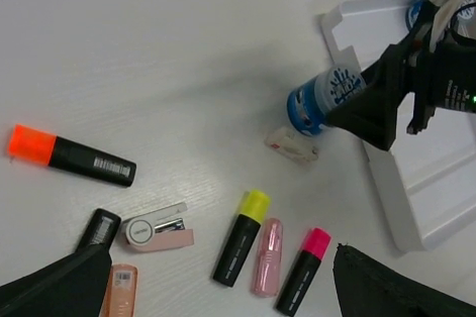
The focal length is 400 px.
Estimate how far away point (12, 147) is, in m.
0.317
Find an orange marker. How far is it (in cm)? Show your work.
Position in the image: (71, 156)
Edge pixels: (67, 170), (75, 142)
Span in the image = sqrt((75 - 67)^2 + (170 - 142)^2) = 29 px
Real span: about 2.5 cm
Depth = focal length * real span / span in the image = 400 * 2.5 / 29 = 34.5 cm
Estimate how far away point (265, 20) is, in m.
0.475
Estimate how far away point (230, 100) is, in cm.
43.8
